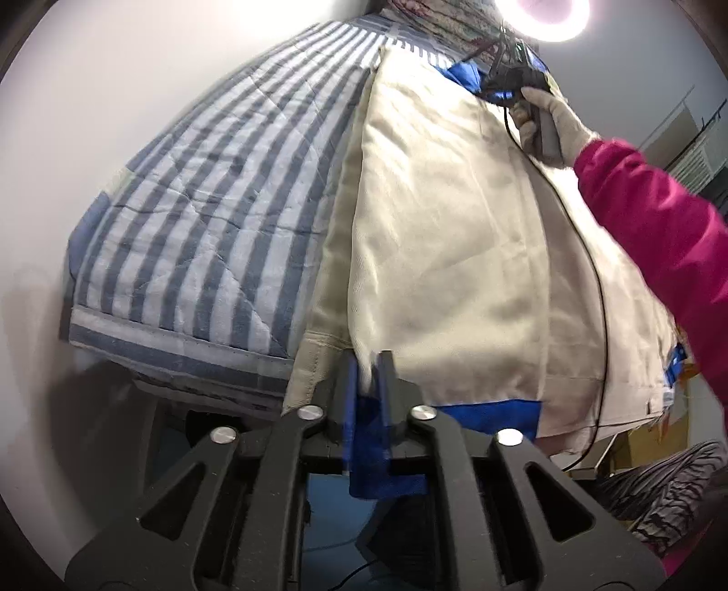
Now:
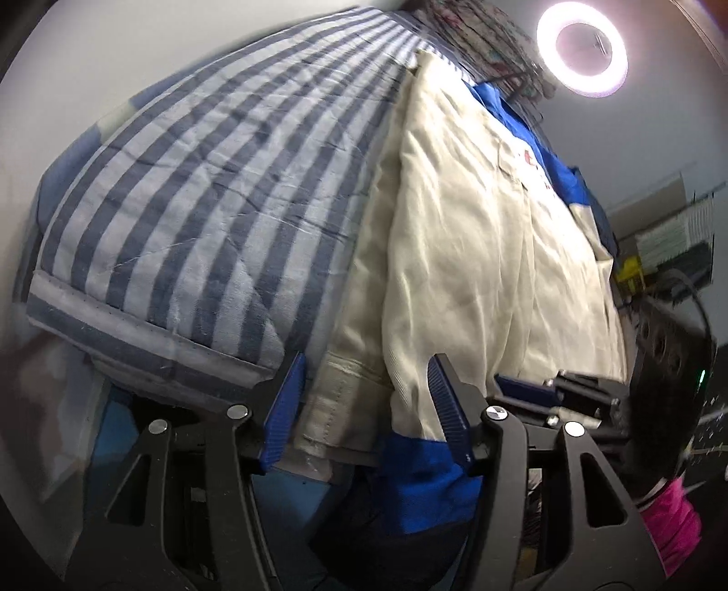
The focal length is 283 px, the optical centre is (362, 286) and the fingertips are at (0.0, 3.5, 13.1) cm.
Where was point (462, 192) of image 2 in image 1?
[437, 166]
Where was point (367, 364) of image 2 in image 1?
[340, 336]
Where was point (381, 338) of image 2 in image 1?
[347, 309]
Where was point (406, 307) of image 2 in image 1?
[370, 274]
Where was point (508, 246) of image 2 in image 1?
[501, 205]
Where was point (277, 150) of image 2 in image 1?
[251, 176]
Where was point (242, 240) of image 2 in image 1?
[227, 253]
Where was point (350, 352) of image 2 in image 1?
[323, 327]
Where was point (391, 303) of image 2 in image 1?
[353, 276]
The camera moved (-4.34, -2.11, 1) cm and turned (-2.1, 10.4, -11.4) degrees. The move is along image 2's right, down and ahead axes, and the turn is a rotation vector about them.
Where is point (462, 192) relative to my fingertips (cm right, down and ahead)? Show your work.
In image 1: (437, 166)
Lens distortion: small
With the camera's turn undone = (437, 166) rotated by (2.1, -10.4, 11.4) degrees = (407, 170)
Shift in x = 407 − 462 = -55 px
Pixels from centre = 407 − 362 = 45 px
Depth = (focal length × move right − pixels from centre × move ahead) / shift = (283 × (-4.34) − 45 × 1) / (-55) = (-1228.22 − 45) / (-55) = -1273.22 / (-55) = 23.1 cm
Right of the camera ≈ 8.9 cm
Down from the camera ≈ -8.4 cm
From the fingertips = (right, down, depth) − fingertips = (8.9, -8.4, 23.1) − (0.0, 3.5, 13.1) = (8.9, -11.9, 10.0) cm
Between the fingers? no
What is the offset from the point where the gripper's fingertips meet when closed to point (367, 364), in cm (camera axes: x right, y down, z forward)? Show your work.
In image 1: (340, 336)
Lens distortion: small
With the camera's turn undone = (340, 336) rotated by (2.1, -10.4, 11.4) degrees = (279, 316)
Shift in x = 279 − 367 = -88 px
Pixels from centre = 279 − 362 = -83 px
Depth = (focal length × move right − pixels from centre × move ahead) / shift = (283 × (-4.34) − (-83) × 1) / (-88) = (-1228.22 − (-83)) / (-88) = -1145.22 / (-88) = 13.0 cm
Right of the camera = (x − centre x) × depth / focal length = (367 − 362) × 13.0 / 283 = 0.2 cm
Down from the camera = (y − centre y) × depth / focal length = (364 − 286) × 13.0 / 283 = 3.6 cm
From the fingertips = (right, down, depth) − fingertips = (0.2, 3.6, 13.0) − (0.0, 3.5, 13.1) = (0.2, 0.1, -0.1) cm
Between the fingers? yes
